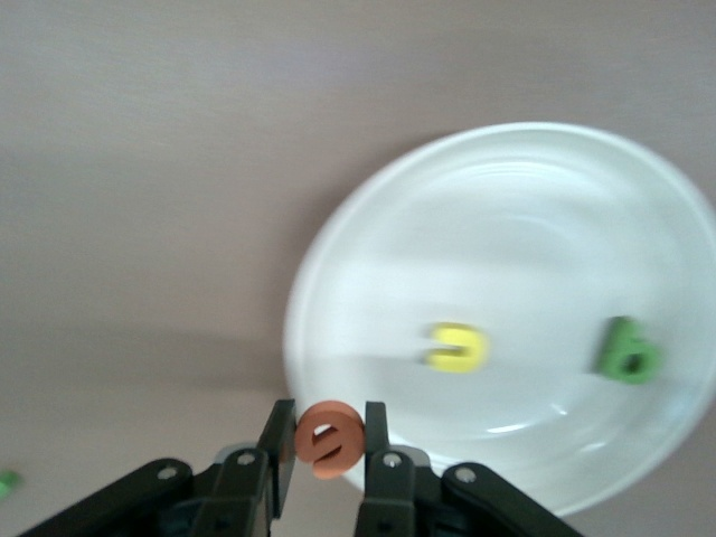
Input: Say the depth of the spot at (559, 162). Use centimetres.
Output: Around 18.4 cm
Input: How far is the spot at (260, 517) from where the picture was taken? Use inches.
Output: Around 3.7 in
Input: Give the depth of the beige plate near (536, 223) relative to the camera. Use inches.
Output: Around 7.9 in
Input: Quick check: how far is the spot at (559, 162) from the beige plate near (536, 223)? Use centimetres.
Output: Around 2.9 cm
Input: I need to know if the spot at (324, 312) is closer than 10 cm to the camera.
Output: No
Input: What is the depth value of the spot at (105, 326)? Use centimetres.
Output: Around 21.8 cm
